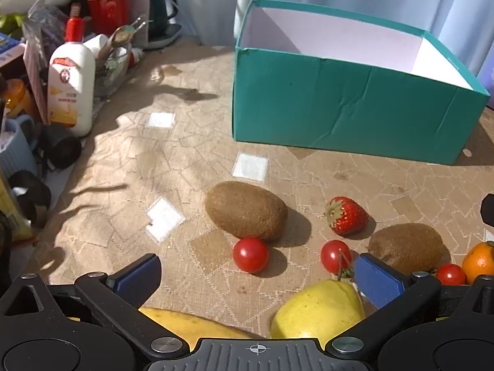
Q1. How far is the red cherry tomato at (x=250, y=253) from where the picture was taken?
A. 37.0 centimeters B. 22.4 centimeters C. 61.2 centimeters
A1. B

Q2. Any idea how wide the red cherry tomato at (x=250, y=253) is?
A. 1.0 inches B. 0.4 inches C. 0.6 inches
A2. A

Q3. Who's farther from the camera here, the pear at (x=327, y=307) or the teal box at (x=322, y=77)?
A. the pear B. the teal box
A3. B

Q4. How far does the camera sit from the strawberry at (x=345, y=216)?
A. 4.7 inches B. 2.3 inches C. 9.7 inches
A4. C

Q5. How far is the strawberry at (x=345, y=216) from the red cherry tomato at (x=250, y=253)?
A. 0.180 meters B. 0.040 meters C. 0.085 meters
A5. C

